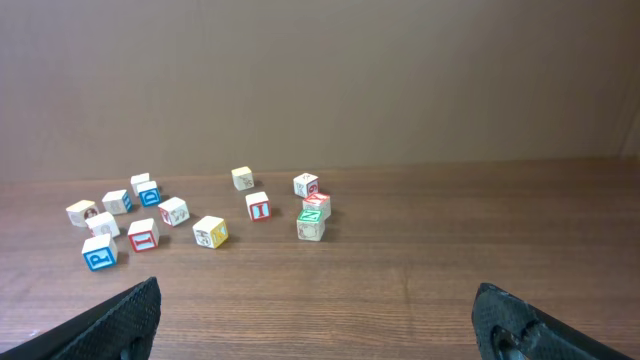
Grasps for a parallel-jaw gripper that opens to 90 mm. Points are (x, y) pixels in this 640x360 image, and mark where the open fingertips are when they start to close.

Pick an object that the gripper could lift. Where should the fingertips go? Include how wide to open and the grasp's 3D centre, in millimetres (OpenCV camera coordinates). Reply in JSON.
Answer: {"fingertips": [[189, 237], [235, 237]], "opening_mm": 65, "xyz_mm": [-141, 79, 438]}

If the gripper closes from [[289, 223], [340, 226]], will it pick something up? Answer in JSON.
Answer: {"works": true}

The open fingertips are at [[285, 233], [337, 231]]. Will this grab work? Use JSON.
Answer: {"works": true}

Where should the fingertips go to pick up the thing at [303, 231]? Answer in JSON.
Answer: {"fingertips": [[294, 220], [335, 220]]}

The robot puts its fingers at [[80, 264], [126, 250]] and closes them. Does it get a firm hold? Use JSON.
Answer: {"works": true}

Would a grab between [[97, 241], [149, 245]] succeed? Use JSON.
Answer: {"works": false, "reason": "slips"}

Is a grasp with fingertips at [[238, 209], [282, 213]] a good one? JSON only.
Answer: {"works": true}

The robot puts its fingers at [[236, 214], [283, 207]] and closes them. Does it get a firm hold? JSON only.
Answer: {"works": true}

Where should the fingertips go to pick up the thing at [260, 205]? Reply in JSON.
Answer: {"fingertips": [[242, 214], [276, 207]]}

